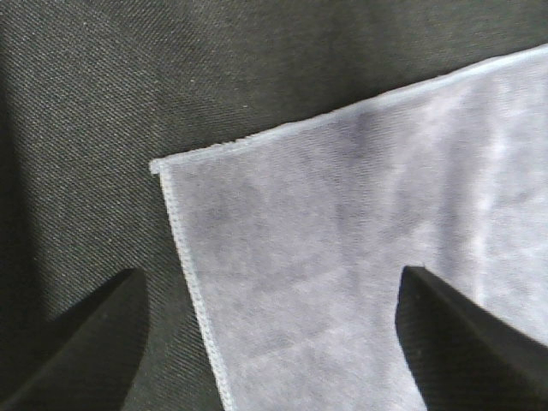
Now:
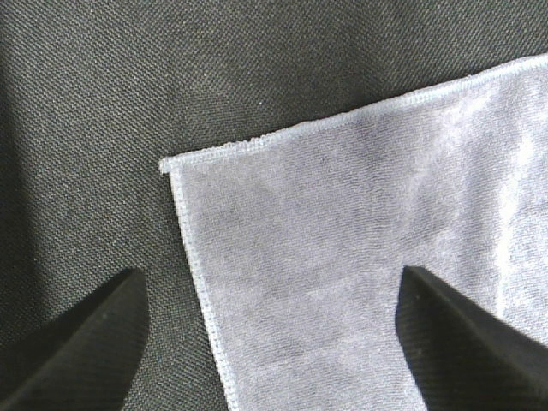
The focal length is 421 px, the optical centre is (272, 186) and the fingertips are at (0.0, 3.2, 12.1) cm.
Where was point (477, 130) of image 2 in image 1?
[450, 127]
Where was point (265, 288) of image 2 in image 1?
[255, 283]
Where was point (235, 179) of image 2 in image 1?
[223, 178]
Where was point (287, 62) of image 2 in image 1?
[269, 68]
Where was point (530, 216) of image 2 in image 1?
[504, 208]
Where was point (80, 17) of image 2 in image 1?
[73, 29]
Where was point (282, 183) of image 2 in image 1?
[268, 182]
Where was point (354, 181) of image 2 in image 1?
[336, 179]
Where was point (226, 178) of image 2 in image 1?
[214, 178]
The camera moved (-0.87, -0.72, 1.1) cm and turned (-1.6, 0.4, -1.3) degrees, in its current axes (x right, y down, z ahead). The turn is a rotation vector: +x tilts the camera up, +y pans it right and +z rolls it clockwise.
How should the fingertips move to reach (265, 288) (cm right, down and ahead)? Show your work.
Same point in image 1: (255, 283)
Lens distortion: small
Corrected for the turn = (255, 283) rotated by (1.6, -0.4, 1.3) degrees = (250, 270)
Disparity in y = 270 - 288 = -18 px
Pixels from centre = 270 - 186 = 84 px
Depth = (focal length * move down - pixels from centre * move ahead) / disparity = (421 * (-0.72) - 84 * 1.1) / (-18) = (-303.12 - 92.4) / (-18) = -395.52 / (-18) = 22.0 cm
Right of the camera = (x - centre x) * depth / focal length = (265 - 272) * 22.0 / 421 = -0.4 cm
Down from the camera = (y - centre y) * depth / focal length = (288 - 186) * 22.0 / 421 = 5.3 cm
Offset = (right, down, depth) - fingertips = (-0.4, 5.3, 22.0) - (0.0, 3.2, 12.1) = (-0.4, 2.1, 9.9) cm
Between the fingers? no
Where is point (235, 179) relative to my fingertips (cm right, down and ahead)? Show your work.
Same point in image 1: (223, 178)
Lens distortion: small
Corrected for the turn = (223, 178) rotated by (1.6, -0.4, 1.3) degrees = (220, 165)
Disparity in x = 220 - 235 = -15 px
Pixels from centre = 220 - 272 = -52 px
Depth = (focal length * move right - pixels from centre * move ahead) / disparity = (421 * (-0.87) - (-52) * 1.1) / (-15) = (-366.27 - (-57.2)) / (-15) = -309.07 / (-15) = 20.6 cm
Right of the camera = (x - centre x) * depth / focal length = (235 - 272) * 20.6 / 421 = -1.8 cm
Down from the camera = (y - centre y) * depth / focal length = (179 - 186) * 20.6 / 421 = -0.3 cm
Offset = (right, down, depth) - fingertips = (-1.8, -0.3, 20.6) - (0.0, 3.2, 12.1) = (-1.8, -3.5, 8.5) cm
Between the fingers? no
